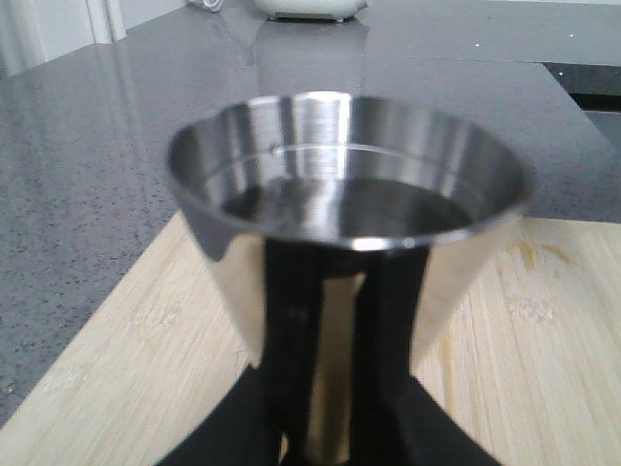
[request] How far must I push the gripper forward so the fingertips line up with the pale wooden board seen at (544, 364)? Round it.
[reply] 3 inches
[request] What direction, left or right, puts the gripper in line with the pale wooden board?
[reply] Right
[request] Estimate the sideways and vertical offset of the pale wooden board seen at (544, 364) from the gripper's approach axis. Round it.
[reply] Right 3 inches; down 2 inches
